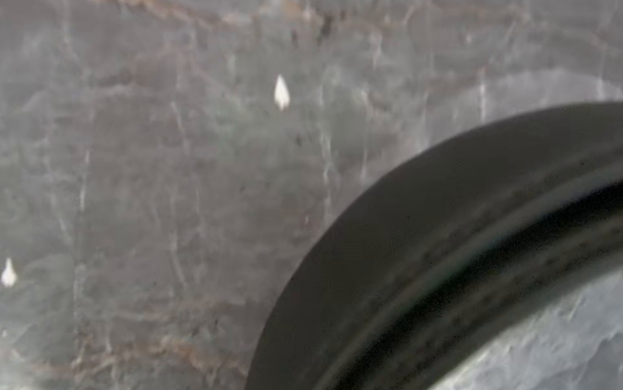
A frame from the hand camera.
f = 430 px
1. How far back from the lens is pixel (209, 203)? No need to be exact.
8 cm
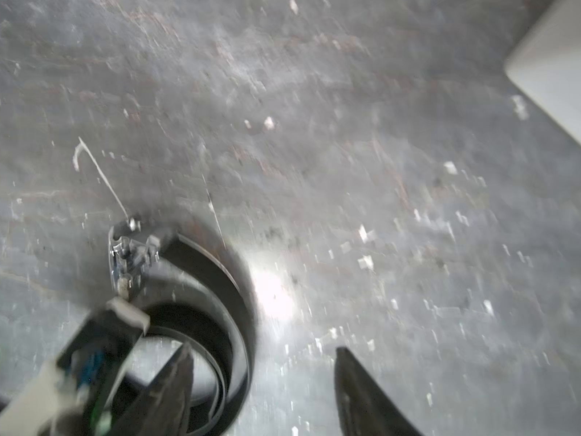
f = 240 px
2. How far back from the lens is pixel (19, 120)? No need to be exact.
17 cm
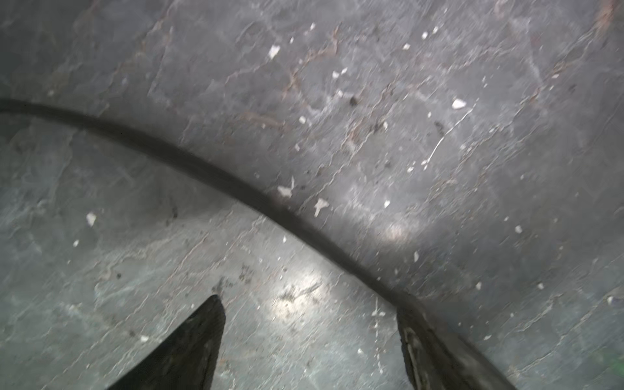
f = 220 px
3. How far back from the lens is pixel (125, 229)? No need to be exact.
13 cm
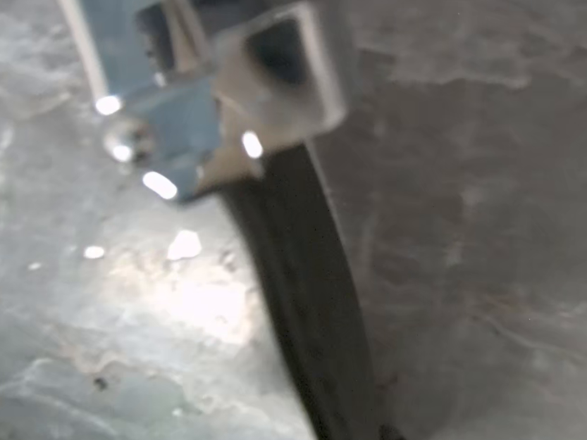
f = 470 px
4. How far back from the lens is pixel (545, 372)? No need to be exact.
8 cm
